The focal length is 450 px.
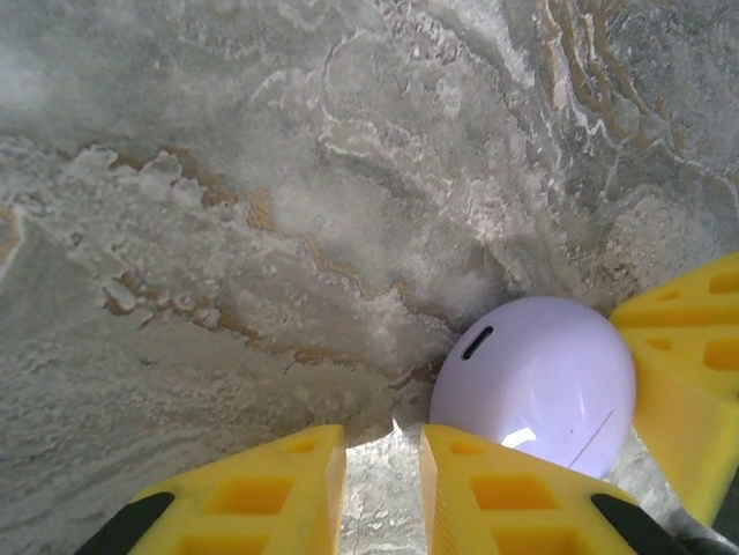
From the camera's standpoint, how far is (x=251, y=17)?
0.070 metres

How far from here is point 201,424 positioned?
8.0cm

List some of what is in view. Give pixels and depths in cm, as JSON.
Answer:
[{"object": "marbled table", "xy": [231, 174], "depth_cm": 7.4}]

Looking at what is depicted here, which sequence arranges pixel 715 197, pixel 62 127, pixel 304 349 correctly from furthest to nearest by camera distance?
1. pixel 715 197
2. pixel 304 349
3. pixel 62 127

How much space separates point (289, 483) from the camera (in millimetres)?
68

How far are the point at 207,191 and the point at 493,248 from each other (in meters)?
0.061

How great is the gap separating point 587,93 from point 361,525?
0.364ft

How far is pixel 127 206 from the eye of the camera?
68 millimetres

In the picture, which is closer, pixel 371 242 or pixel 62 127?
pixel 62 127

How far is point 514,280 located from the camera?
105 mm

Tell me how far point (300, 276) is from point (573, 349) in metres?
0.056

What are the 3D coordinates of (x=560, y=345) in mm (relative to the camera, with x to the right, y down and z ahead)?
(37, 13, 90)

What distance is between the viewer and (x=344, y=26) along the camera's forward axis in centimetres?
7.7

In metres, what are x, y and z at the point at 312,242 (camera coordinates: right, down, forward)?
(-0.011, -0.006, 0.082)

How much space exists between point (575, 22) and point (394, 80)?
0.047 m

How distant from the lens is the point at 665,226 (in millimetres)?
126

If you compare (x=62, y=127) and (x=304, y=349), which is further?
(x=304, y=349)

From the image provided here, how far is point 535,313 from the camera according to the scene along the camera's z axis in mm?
94
